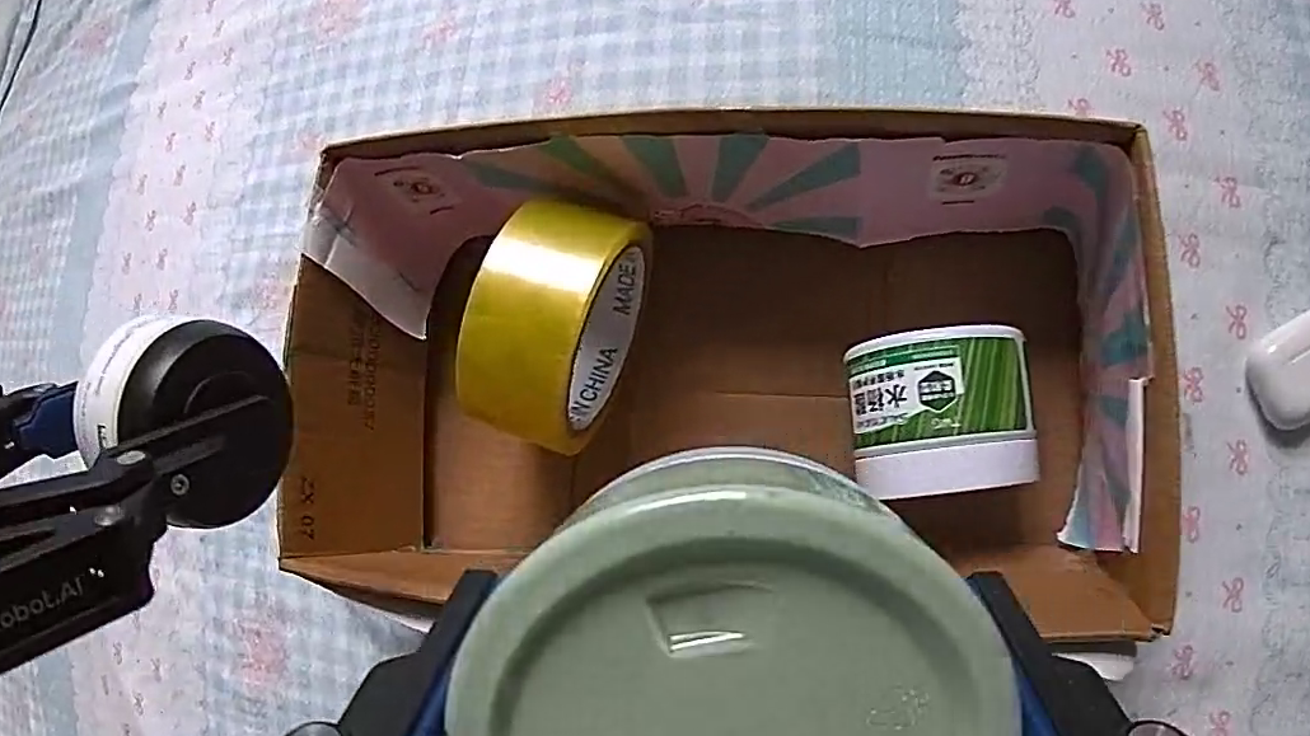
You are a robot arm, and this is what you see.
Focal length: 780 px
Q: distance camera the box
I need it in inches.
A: 8.5 in
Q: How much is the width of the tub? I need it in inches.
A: 2.5 in
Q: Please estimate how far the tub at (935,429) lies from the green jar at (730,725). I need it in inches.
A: 7.0 in
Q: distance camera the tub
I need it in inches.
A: 9.8 in
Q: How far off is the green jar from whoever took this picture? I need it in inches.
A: 3.5 in
